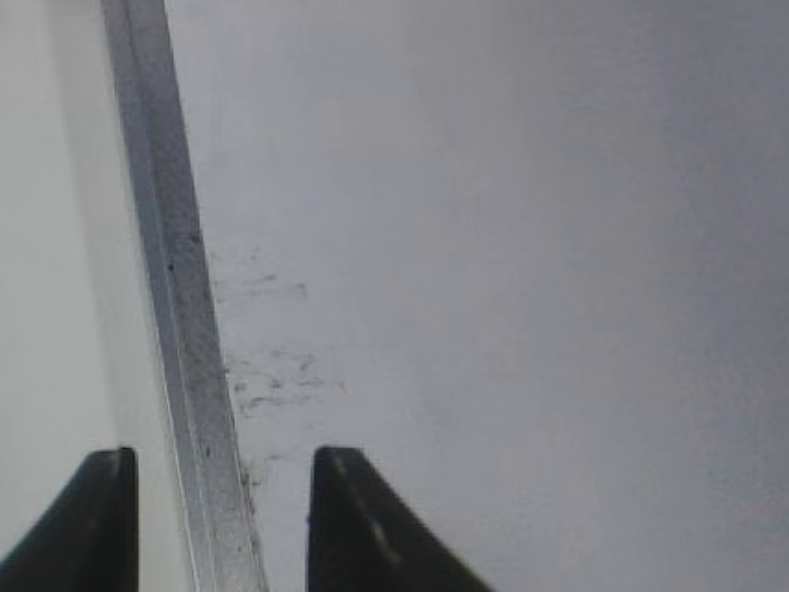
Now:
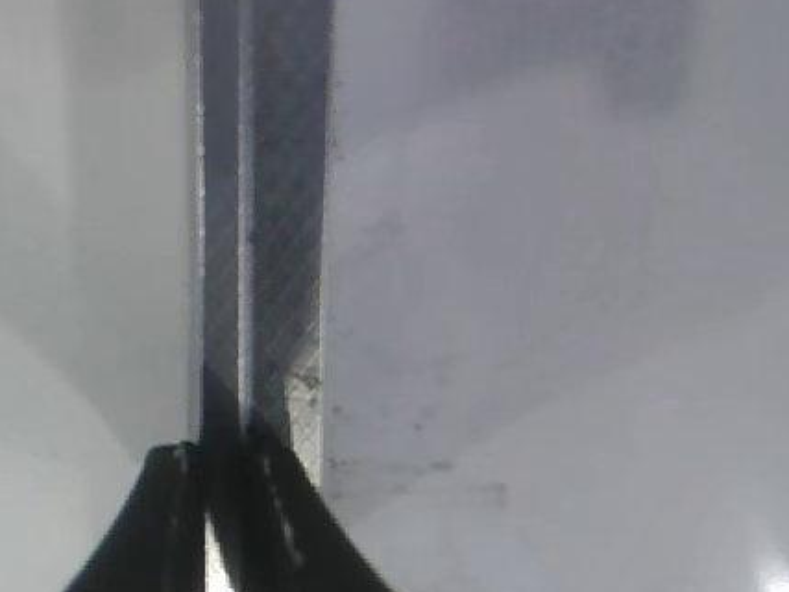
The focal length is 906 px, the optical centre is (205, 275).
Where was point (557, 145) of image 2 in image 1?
[295, 112]
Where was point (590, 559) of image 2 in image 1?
[367, 330]
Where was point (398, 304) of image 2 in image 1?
[235, 199]
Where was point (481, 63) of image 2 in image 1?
[251, 79]
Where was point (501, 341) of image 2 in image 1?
[291, 212]
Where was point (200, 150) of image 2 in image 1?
[126, 134]
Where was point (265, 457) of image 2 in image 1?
on the gripper
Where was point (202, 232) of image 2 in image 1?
[132, 171]
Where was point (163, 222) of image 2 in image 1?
[116, 178]
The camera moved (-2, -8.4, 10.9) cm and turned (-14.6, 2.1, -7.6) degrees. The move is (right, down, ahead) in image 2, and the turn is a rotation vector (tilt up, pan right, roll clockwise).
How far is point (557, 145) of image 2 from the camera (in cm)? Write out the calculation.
Same point in image 1: (295, 112)
Lens distortion: small
With the camera's turn undone = (295, 112) rotated by (14.6, -2.1, 7.6) degrees = (306, -129)
Shift in y = -129 - 145 = -274 px
Pixels from centre = -129 - 275 = -404 px
Depth = (focal length × move down - pixels from centre × move ahead) / shift = (906 × (-8.4) - (-404) × 10.9) / (-274) = (-7610.4 - (-4403.6)) / (-274) = -3206.8 / (-274) = 11.7 cm
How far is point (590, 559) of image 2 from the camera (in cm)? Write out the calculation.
Same point in image 1: (367, 330)
Lens distortion: small
With the camera's turn undone = (367, 330) rotated by (14.6, -2.1, 7.6) degrees = (342, 117)
Shift in y = 117 - 559 = -442 px
Pixels from centre = 117 - 275 = -158 px
Depth = (focal length × move down - pixels from centre × move ahead) / shift = (906 × (-8.4) - (-158) × 10.9) / (-442) = (-7610.4 - (-1722.2)) / (-442) = -5888.2 / (-442) = 13.3 cm
